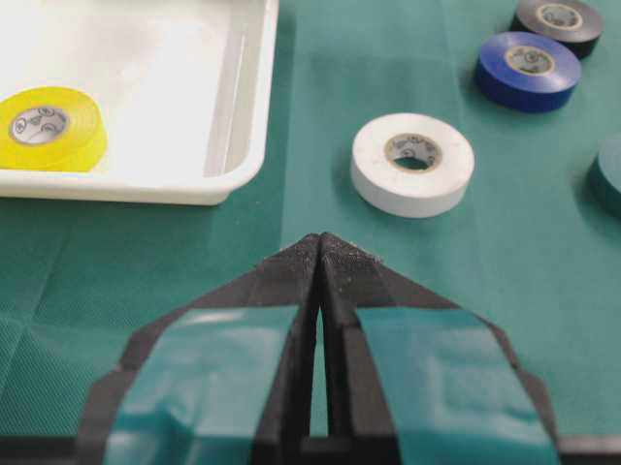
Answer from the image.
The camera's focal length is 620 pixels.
<question>I'd like the distance from the camera to the surface at <304, 15>. I need it in m. Answer in JSON.</question>
<answer>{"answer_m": 0.475}</answer>
<question>Compute the norm of the vector from the surface at <137, 158> to the surface at <21, 140>. I need it in m. Answer in JSON.</question>
<answer>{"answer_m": 0.064}</answer>
<question>If I'm looking through this camera, how far away is the surface at <507, 173> in m? Answer in JSON.</question>
<answer>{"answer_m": 0.373}</answer>
